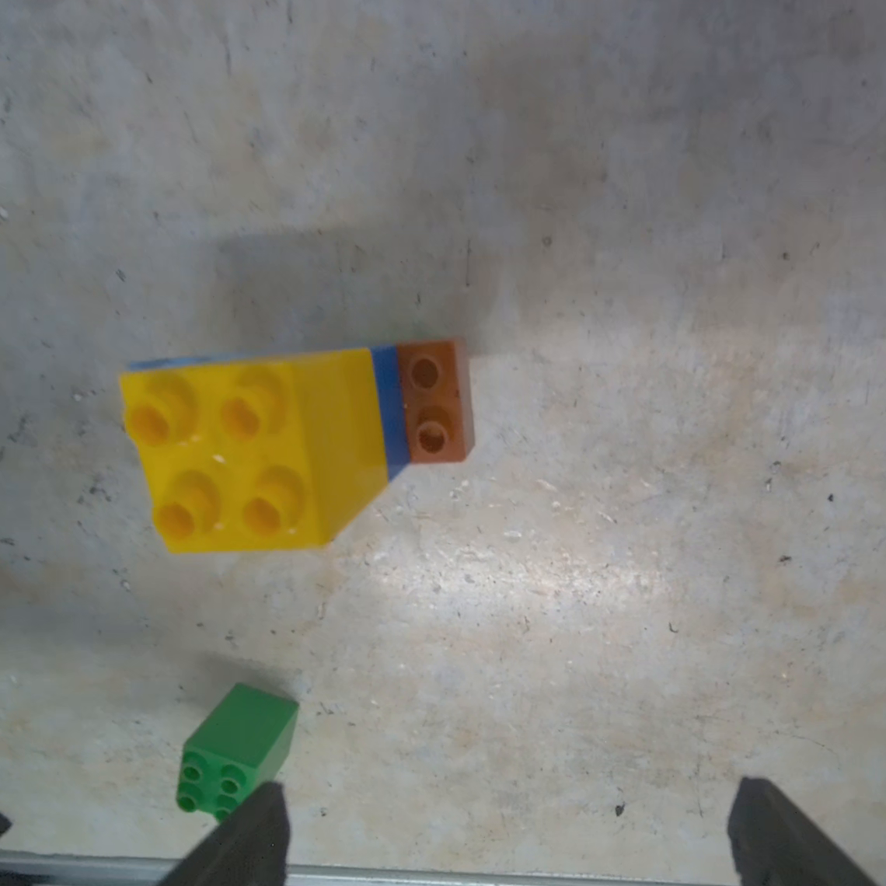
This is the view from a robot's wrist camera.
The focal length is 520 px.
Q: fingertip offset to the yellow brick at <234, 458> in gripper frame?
0.052 meters to the left; 0.051 meters up; 0.023 meters forward
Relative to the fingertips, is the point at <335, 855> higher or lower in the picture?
lower
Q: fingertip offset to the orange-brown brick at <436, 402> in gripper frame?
0.025 meters to the left; 0.044 meters up; 0.077 meters forward
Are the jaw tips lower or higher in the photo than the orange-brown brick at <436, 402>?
lower
